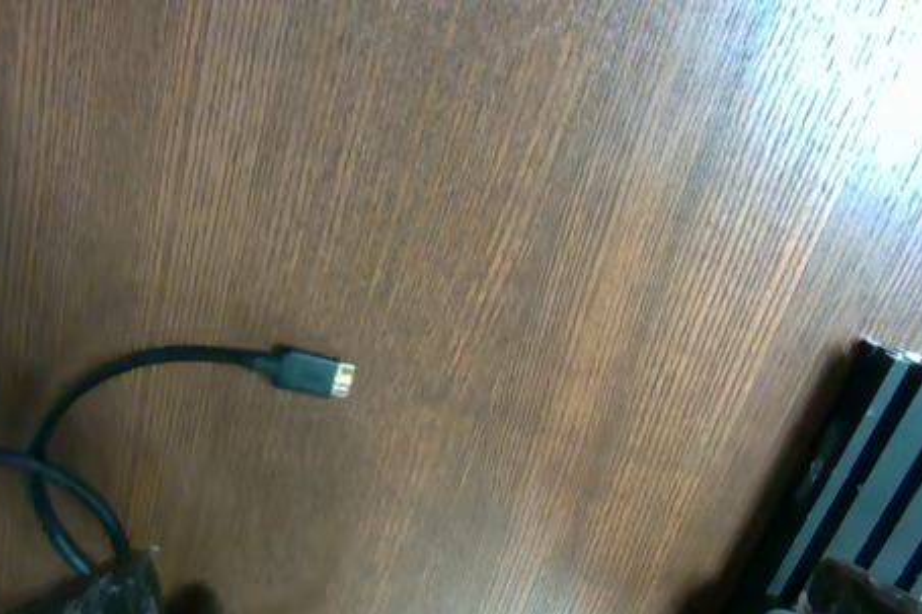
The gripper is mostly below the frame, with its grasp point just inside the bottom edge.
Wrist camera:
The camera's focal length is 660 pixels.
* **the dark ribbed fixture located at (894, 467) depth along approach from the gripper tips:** 12.8 centimetres
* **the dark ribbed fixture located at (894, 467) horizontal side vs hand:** right
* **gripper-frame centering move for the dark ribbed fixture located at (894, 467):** 14.8 centimetres right, 6.1 centimetres down
